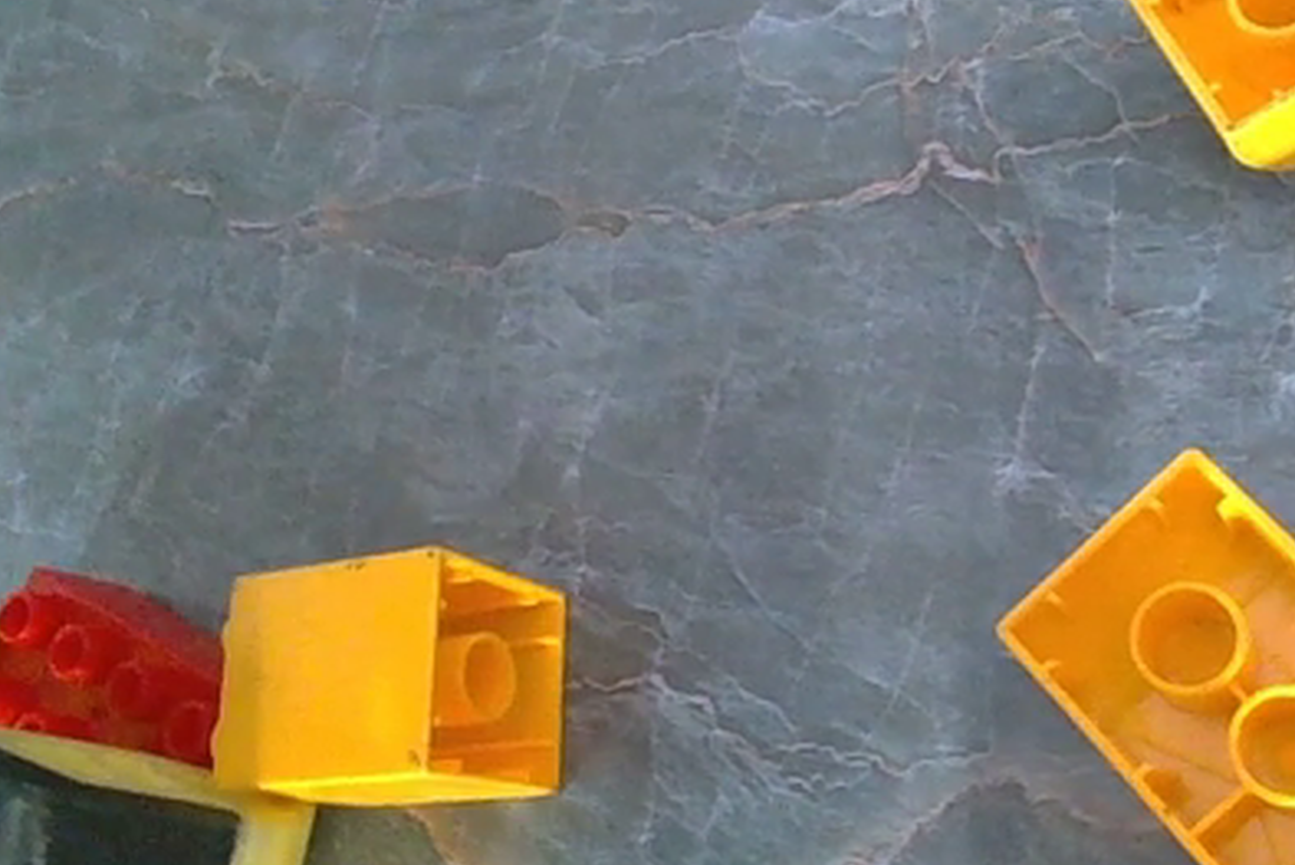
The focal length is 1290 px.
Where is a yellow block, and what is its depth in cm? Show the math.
Position in the image: (396, 675)
Edge pixels: (225, 677), (560, 677)
Size in pixels = 560 - 225 = 335 px
Actual size ≈ 4.8 cm
Distance from the camera = focal length * actual size / size in pixels = 1290 * 4.8 / 335 = 18.5 cm
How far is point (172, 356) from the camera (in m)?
0.256
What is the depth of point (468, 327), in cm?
22.7
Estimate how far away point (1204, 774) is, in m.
0.144
